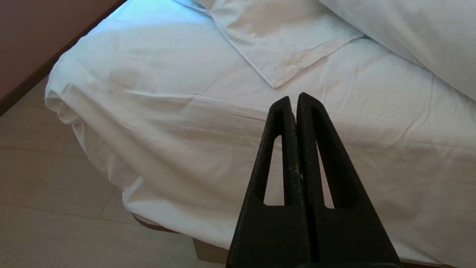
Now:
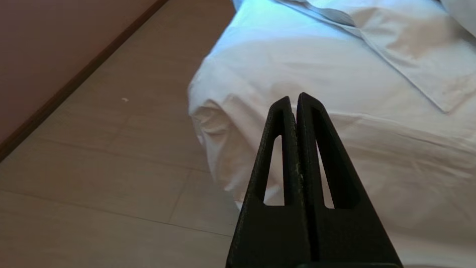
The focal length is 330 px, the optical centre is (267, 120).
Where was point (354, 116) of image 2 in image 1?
[186, 98]
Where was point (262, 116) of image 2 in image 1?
[101, 105]
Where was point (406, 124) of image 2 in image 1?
[235, 103]
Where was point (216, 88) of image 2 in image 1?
[58, 78]
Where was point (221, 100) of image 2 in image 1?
[60, 90]
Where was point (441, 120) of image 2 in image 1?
[270, 97]
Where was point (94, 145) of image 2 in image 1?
[37, 146]
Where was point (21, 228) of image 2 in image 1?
out of view
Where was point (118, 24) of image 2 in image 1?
[72, 27]
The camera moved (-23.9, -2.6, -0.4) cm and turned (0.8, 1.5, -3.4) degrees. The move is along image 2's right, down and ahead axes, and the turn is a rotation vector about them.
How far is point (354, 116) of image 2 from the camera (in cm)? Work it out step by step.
Match in image 1: (186, 98)
Lens distortion: small
Corrected for the turn = (186, 98) rotated by (-0.8, -1.5, 3.4) degrees = (178, 97)
Shift in x = 178 - 354 = -176 px
Pixels from centre = 178 - 267 = -89 px
Depth = (focal length * move right - pixels from centre * move ahead) / shift = (330 * (-23.9) - (-89) * (-0.4)) / (-176) = (-7887 - 35.6) / (-176) = -7922.6 / (-176) = 45.0 cm
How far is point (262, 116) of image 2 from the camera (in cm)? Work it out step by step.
Match in image 1: (101, 105)
Lens distortion: small
Corrected for the turn = (101, 105) rotated by (-0.8, -1.5, 3.4) degrees = (91, 99)
Shift in x = 91 - 262 = -171 px
Pixels from centre = 91 - 267 = -176 px
Depth = (focal length * move right - pixels from centre * move ahead) / shift = (330 * (-23.9) - (-176) * (-0.4)) / (-171) = (-7887 - 70.4) / (-171) = -7957.4 / (-171) = 46.5 cm
